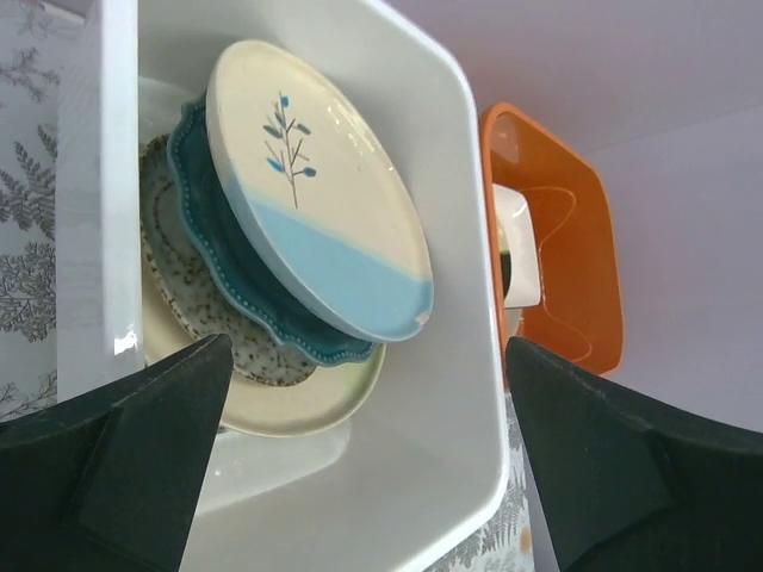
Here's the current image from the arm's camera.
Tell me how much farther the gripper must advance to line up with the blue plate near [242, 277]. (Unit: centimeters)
8.3
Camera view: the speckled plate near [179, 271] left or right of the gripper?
left
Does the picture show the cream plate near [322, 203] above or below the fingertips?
above
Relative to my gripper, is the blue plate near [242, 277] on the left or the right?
left
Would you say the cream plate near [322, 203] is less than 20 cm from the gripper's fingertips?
yes
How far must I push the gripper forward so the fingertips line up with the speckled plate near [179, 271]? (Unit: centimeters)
9.4
